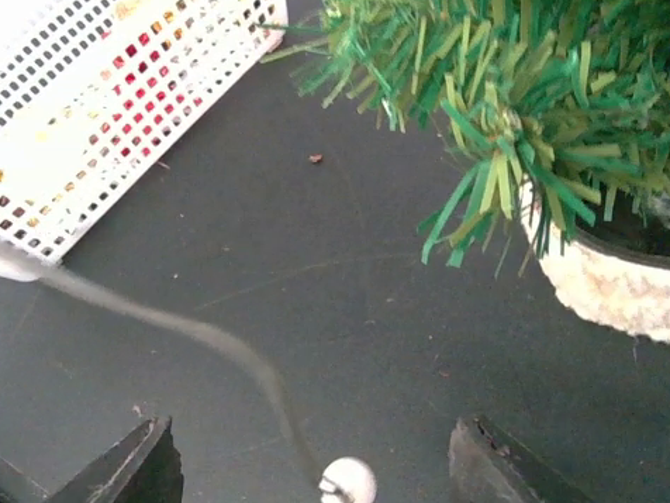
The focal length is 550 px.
If the image is split into two equal columns numbered 0 and 1 from the right, which holds the basket at (147,30), column 1 or column 0?
=> Column 1.
Pulling the basket at (147,30) toward the side edge of the photo it's farthest from: left or right?
=> Right.
